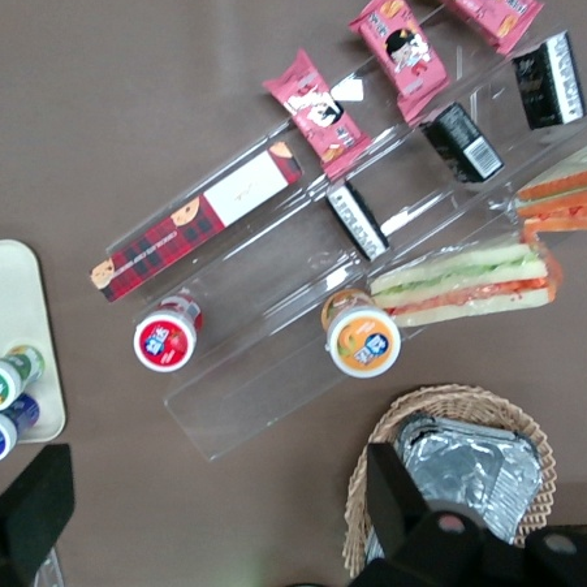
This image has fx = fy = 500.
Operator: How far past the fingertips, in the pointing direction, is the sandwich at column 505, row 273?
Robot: 8.3 inches.
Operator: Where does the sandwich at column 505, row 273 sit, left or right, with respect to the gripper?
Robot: Right.
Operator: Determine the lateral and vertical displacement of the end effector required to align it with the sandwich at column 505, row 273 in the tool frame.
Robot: Right 7.4 inches, up 1.1 inches.
